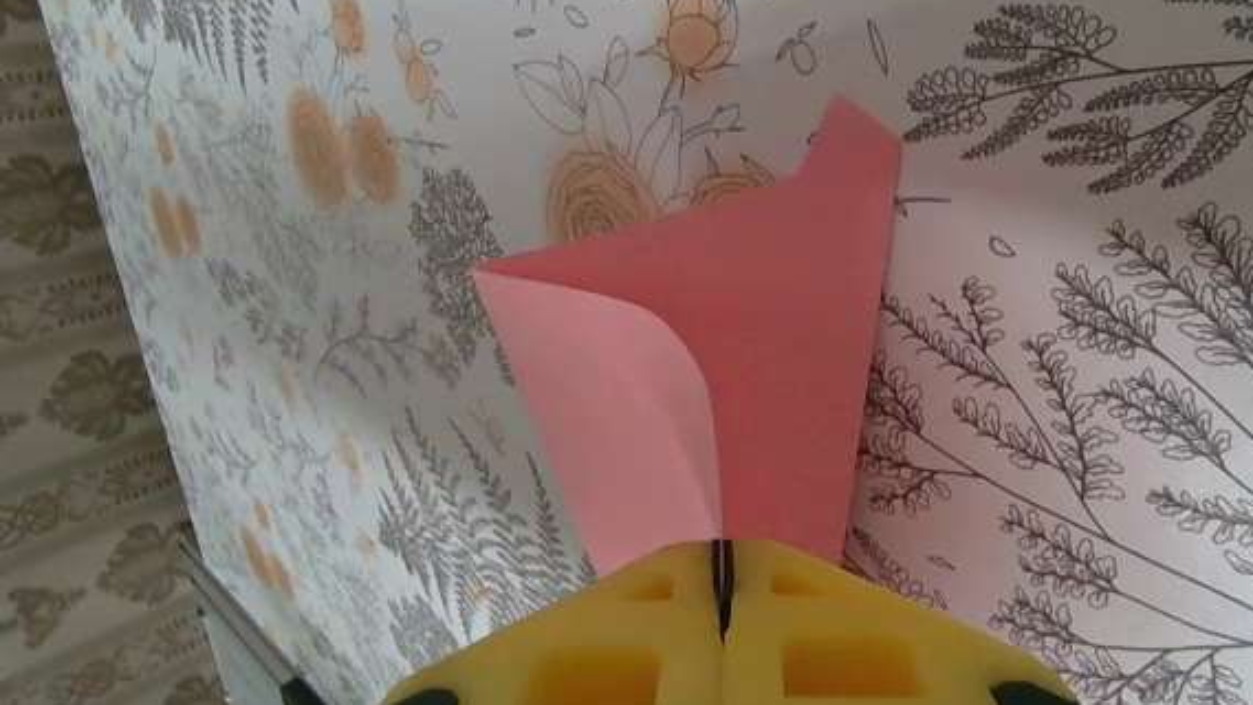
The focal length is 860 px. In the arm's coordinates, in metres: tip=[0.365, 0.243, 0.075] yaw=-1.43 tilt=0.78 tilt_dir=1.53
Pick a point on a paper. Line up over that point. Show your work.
Paper: pixel (688, 346)
Spot straight below the gripper: (990, 390)
Gap right in the image ≈ -0.025 m
Gap up in the image ≈ 0.015 m
Image right, in the arm's axes = (cos(yaw), sin(yaw)) = (cos(-1.43), sin(-1.43)) = (0.140, -0.990)
Image up, in the arm's axes = (-sin(yaw), cos(yaw)) = (0.990, 0.140)
Move = gap right × image right + gap up × image up = -0.025 × (0.140, -0.990) + 0.015 × (0.990, 0.140) = (0.011, 0.027) m
New position = tip + move = (0.365, 0.243) + (0.011, 0.027) = (0.376, 0.270) m
Length of the move = √(0.011² + 0.027²) = 0.029 m
Lined up to begin with (within 0.02 m)? 0.029 ≥ 0.02, so no
